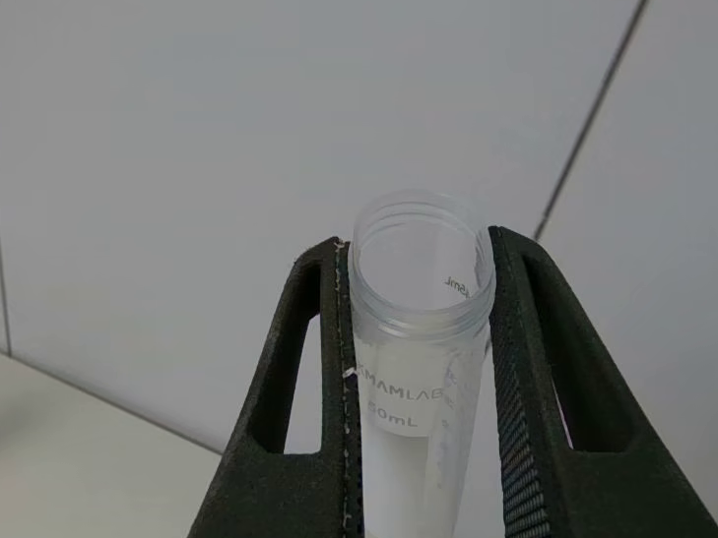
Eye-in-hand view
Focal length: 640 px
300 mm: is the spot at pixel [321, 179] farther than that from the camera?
yes
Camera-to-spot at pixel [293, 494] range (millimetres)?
about 102 mm
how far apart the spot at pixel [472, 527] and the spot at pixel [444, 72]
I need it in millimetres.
about 359 mm
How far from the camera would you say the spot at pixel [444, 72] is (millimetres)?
about 353 mm
